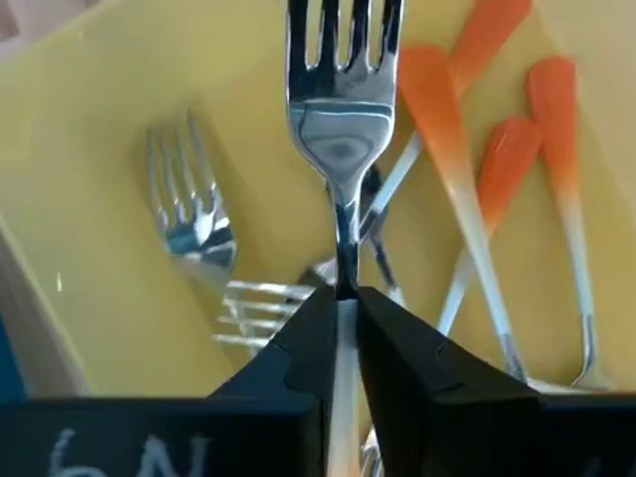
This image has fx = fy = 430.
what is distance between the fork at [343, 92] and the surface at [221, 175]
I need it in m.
0.085m
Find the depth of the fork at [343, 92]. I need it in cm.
The depth is 10.0cm.
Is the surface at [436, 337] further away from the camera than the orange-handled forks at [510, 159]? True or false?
false
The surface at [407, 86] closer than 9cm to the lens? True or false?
false
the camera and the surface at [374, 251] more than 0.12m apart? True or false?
true
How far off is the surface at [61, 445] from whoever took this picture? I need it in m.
It's about 0.035m away.
